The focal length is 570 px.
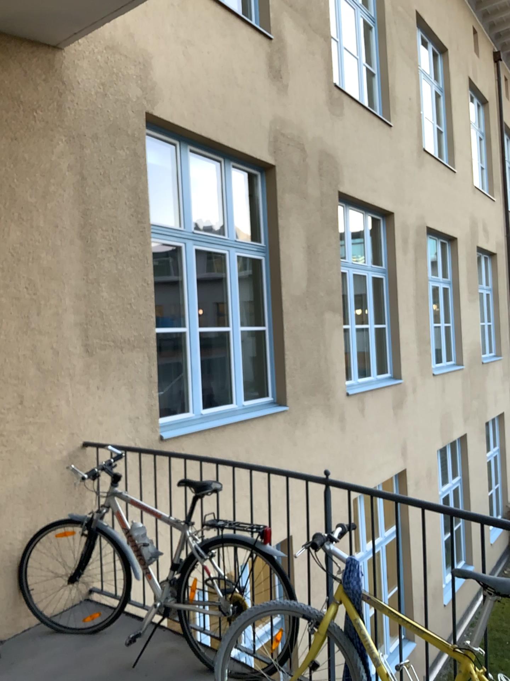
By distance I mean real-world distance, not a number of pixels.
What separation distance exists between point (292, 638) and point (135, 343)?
2.52 m

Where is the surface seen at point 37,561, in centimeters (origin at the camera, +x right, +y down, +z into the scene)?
(-133, 140, 350)

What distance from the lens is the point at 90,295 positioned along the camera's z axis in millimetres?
3893

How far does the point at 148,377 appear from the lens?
4.33 metres

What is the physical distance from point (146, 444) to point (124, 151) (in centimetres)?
217

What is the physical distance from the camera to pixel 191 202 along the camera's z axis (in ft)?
16.4

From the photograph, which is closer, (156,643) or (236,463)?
(236,463)

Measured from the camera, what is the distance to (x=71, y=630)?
3.30 meters

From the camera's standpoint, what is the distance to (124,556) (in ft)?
10.7

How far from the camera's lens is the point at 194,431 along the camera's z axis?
16.0ft

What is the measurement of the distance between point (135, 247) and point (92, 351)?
2.88 ft

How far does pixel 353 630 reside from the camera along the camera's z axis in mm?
2201

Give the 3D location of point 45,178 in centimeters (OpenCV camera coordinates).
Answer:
(-132, -98, 362)

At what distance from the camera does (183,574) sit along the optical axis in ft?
9.98

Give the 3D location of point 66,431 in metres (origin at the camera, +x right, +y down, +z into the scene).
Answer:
(-1.21, 0.63, 3.68)

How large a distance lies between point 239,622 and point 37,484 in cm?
169

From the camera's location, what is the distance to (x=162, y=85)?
4.55 meters

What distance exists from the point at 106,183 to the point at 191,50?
161 cm

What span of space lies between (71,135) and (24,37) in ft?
2.02
